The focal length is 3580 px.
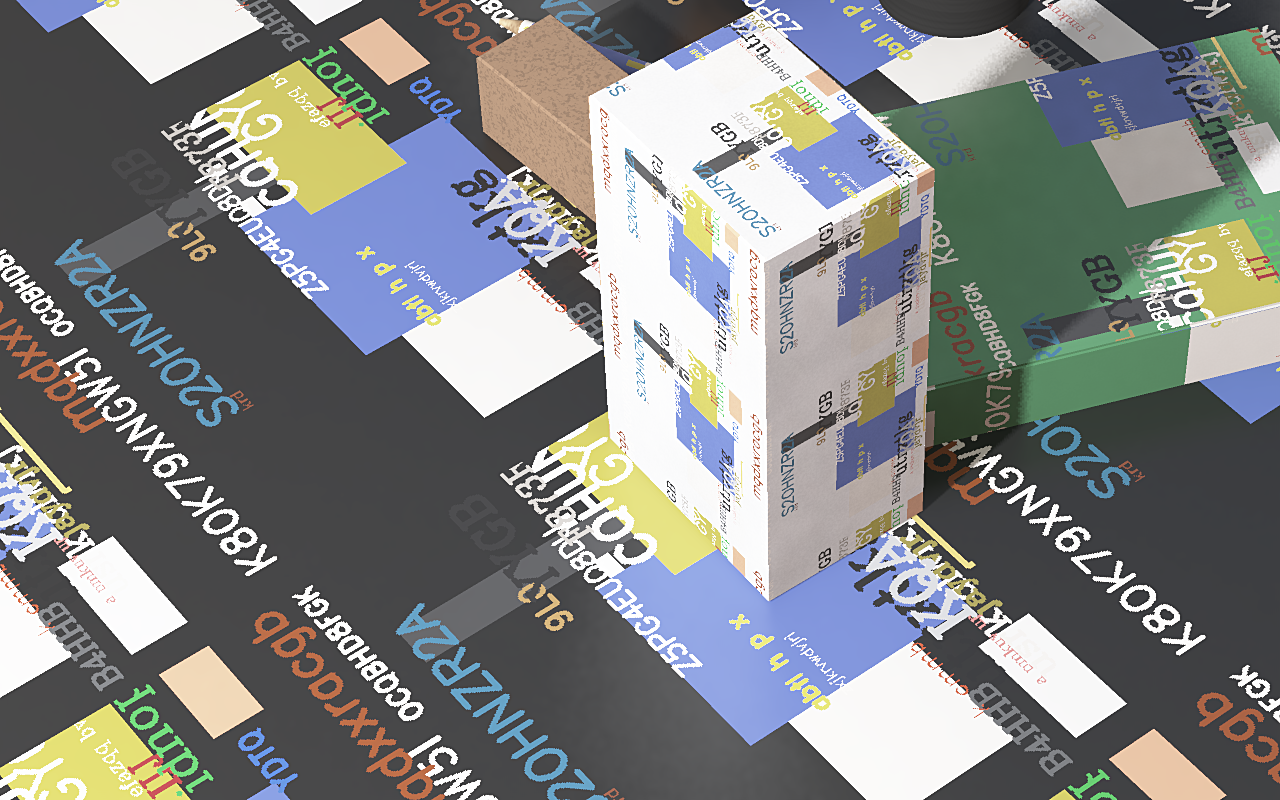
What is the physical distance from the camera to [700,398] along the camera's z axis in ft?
3.736

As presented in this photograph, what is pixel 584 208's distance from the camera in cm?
129.1

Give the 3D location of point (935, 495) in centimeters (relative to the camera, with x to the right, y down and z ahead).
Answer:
(9.9, 3.2, 119.9)

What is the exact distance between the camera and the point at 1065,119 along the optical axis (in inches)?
50.21

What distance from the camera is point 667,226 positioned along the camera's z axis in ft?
3.602

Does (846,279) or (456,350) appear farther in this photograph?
(456,350)

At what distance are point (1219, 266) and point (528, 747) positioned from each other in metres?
0.295

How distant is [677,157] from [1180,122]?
26.4 centimetres

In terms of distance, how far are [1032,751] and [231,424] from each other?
0.990 feet

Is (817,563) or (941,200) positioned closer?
(817,563)

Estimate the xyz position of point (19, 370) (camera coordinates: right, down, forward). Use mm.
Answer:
(-217, -10, 1252)

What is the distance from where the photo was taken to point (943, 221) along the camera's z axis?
1.243 m

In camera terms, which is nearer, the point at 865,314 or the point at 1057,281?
the point at 865,314

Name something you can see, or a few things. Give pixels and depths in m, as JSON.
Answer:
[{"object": "book", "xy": [1100, 232], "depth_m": 1.237}]

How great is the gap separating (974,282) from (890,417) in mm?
96

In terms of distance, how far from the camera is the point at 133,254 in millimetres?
1288

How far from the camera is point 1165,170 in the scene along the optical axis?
1.256 metres

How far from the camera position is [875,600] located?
46.05 inches
